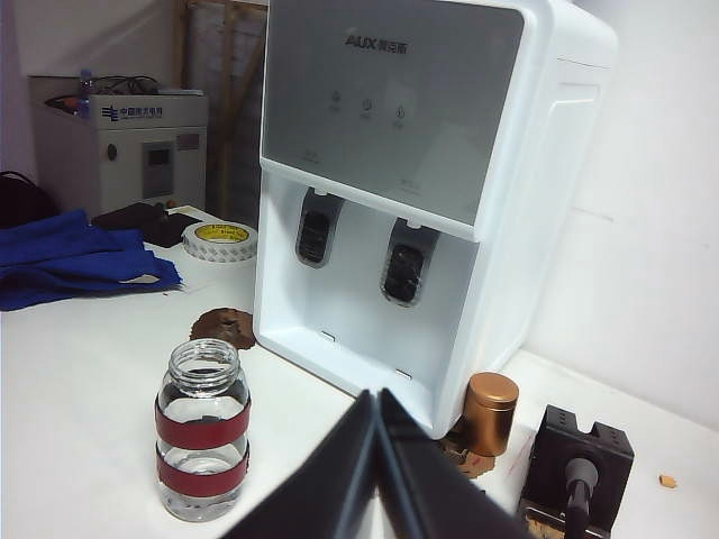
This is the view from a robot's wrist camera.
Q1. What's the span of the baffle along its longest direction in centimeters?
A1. Approximately 5.1 centimeters.

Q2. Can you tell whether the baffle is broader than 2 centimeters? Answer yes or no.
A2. Yes.

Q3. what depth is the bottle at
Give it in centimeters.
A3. Approximately 33.9 centimeters.

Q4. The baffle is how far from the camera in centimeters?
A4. Approximately 44.6 centimeters.

